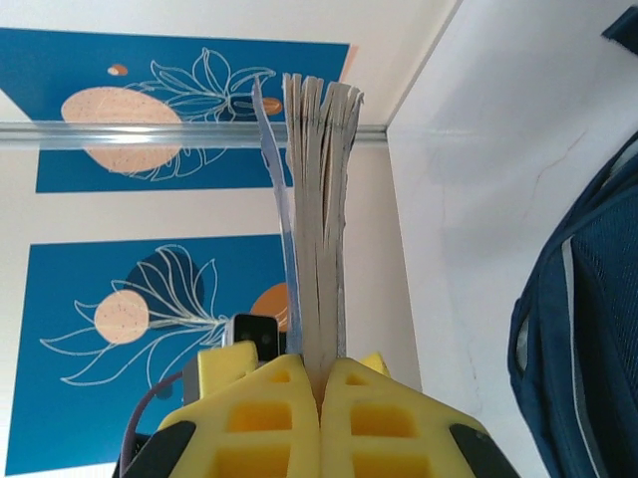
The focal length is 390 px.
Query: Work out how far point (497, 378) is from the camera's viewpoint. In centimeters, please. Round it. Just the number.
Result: 49
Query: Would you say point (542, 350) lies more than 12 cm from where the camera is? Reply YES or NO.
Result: YES
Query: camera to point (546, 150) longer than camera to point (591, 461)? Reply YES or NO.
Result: YES
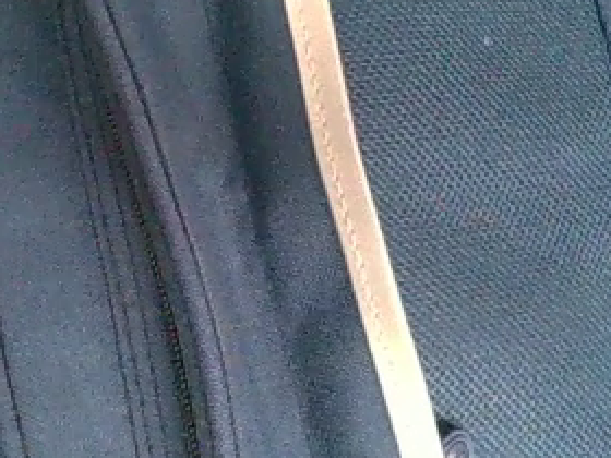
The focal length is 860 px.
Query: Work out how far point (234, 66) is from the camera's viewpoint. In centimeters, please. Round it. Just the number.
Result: 21
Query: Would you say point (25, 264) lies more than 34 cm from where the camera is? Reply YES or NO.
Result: NO
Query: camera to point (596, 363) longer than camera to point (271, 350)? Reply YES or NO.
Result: YES
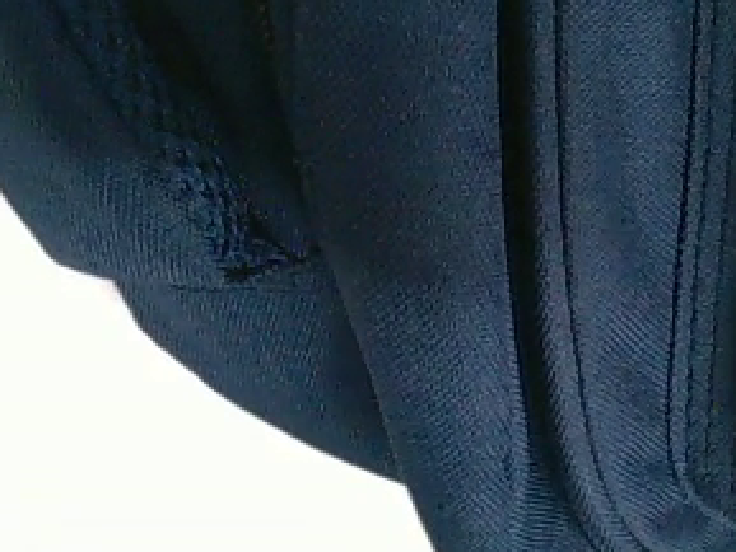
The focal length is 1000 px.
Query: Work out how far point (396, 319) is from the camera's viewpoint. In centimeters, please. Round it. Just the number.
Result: 13
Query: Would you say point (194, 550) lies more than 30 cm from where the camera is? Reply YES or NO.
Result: NO
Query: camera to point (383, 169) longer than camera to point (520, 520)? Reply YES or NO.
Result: NO
